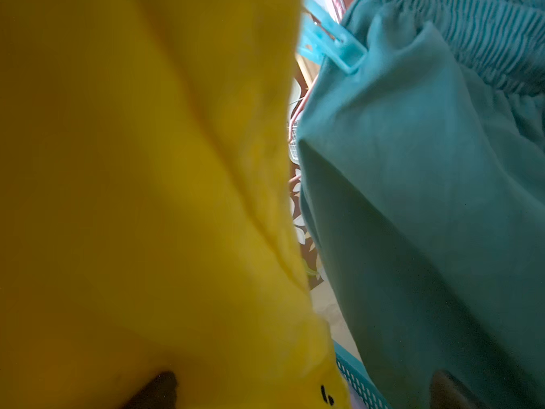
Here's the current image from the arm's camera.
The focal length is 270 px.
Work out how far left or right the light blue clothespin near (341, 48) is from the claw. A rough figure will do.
For the fingers to line up with the light blue clothespin near (341, 48), the hand should shift 0.02 metres to the right.
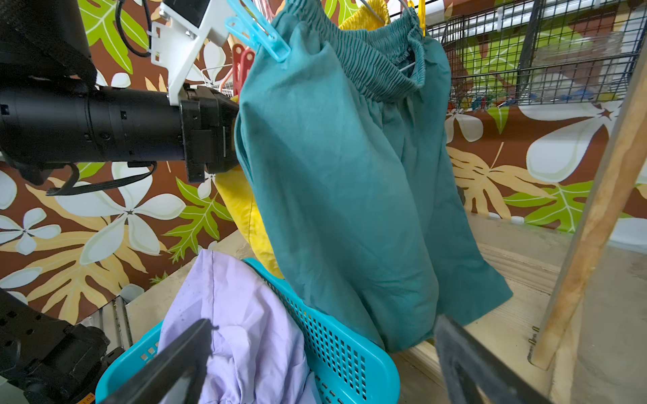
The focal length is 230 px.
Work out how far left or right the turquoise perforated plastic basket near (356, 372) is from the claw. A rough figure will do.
For the fingers to line up with the turquoise perforated plastic basket near (356, 372), the hand should shift 0.04 metres to the right.
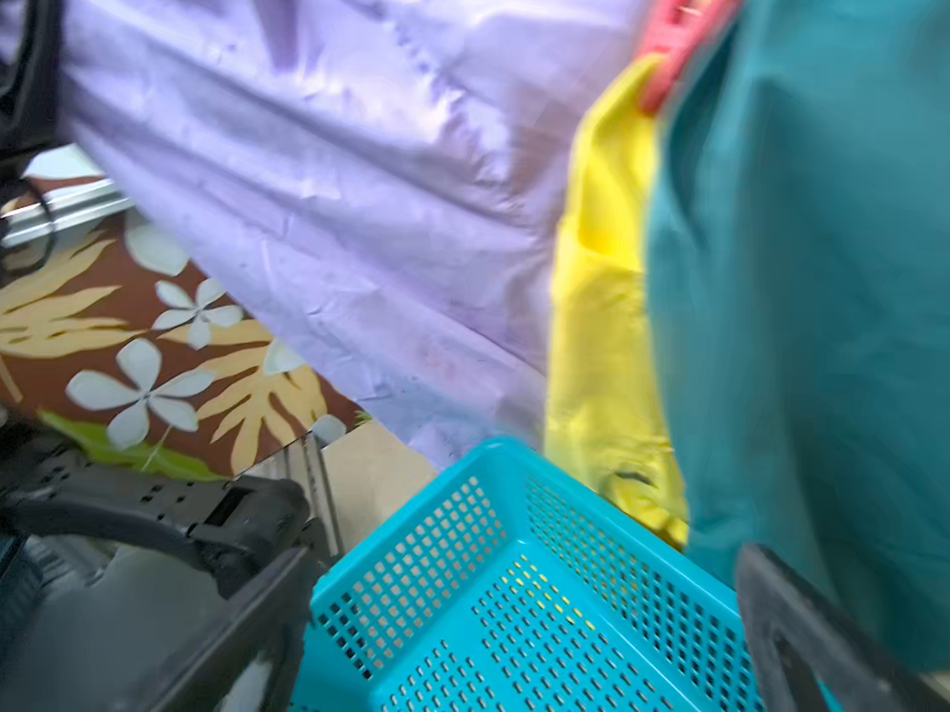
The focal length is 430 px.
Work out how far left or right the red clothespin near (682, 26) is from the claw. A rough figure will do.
For the fingers to line up with the red clothespin near (682, 26), the hand should shift 0.05 metres to the right.
